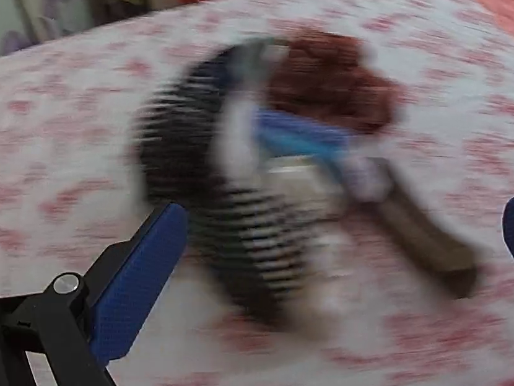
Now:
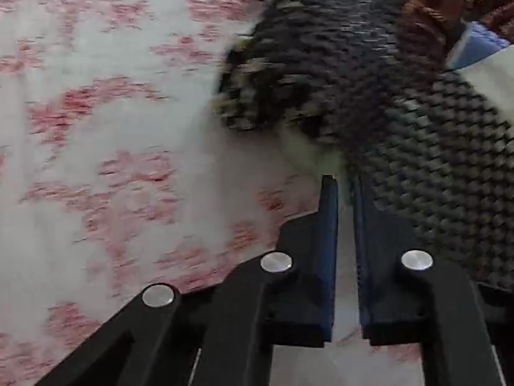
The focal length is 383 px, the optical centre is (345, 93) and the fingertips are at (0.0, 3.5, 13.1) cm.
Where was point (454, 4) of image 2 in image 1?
[297, 81]
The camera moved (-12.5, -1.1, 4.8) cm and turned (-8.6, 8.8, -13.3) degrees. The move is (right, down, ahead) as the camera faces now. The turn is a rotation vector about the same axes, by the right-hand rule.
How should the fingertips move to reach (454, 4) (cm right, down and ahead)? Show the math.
Match in image 1: (297, 81)
Lens distortion: small
With the camera's turn undone = (297, 81) rotated by (8.6, -8.8, 13.3) degrees = (246, 3)
Parallax in x = 246 - 454 = -208 px
Pixels from centre = 246 - 345 = -99 px
Depth = (focal length × move right - pixels from centre × move ahead) / parallax = (383 × (-12.5) - (-99) × 4.8) / (-208) = (-4787.5 - (-475.2)) / (-208) = -4312.3 / (-208) = 20.7 cm
Right of the camera ≈ 6.2 cm
Down from the camera ≈ -5.1 cm
From the fingertips = (right, down, depth) - fingertips = (6.2, -5.1, 20.7) - (0.0, 3.5, 13.1) = (6.2, -8.6, 7.6) cm
Between the fingers? no
